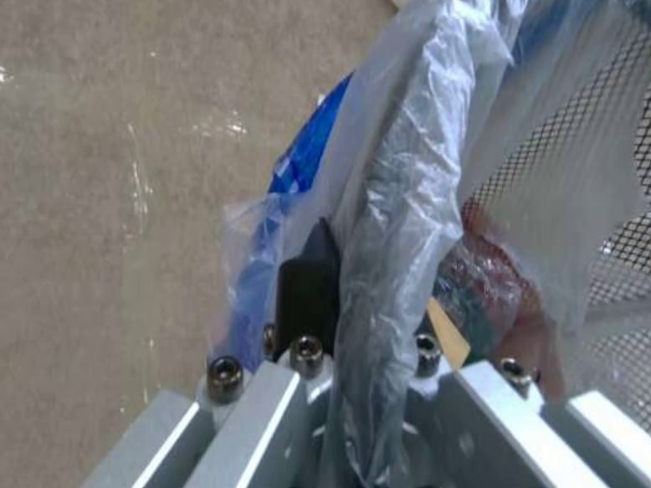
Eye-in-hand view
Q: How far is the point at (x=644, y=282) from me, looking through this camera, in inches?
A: 7.6 in
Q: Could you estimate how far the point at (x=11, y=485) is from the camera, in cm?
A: 36.0 cm
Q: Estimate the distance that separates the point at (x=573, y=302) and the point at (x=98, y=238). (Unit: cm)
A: 47.1 cm
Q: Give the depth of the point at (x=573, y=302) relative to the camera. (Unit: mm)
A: 213 mm
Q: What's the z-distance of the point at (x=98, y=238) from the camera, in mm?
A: 470 mm
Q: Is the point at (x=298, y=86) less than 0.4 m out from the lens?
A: no
